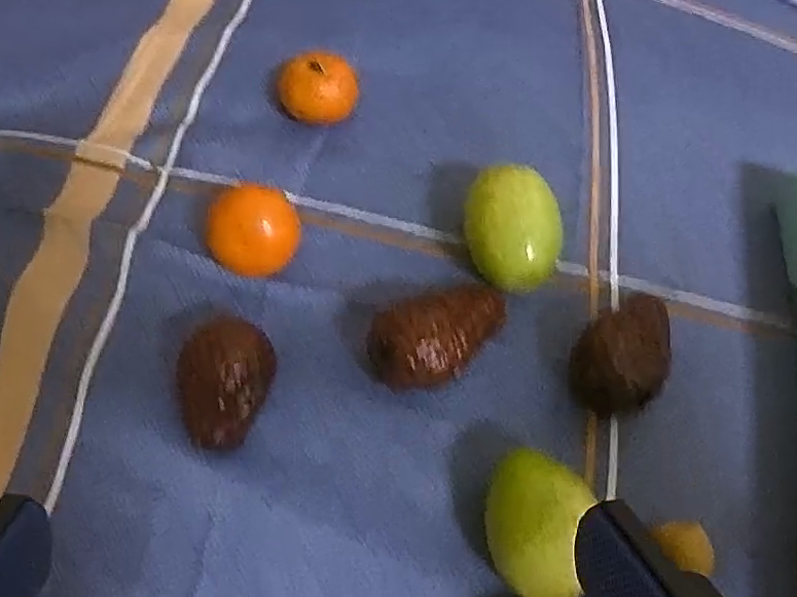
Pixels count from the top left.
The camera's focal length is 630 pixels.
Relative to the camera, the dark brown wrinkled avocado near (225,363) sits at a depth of 204 mm.
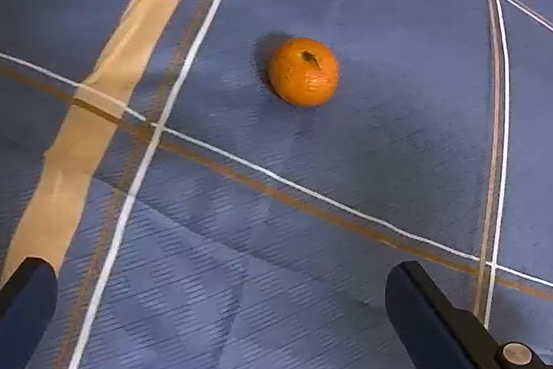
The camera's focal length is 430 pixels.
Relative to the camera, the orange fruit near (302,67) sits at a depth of 205 mm.
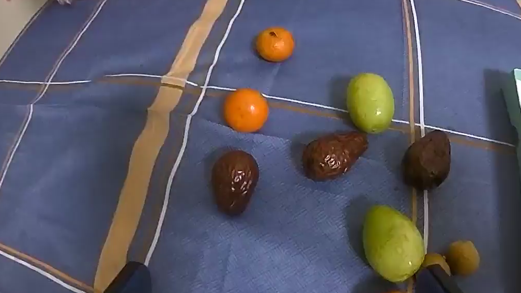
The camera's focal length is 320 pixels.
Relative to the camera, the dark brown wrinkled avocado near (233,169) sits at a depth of 217 mm.
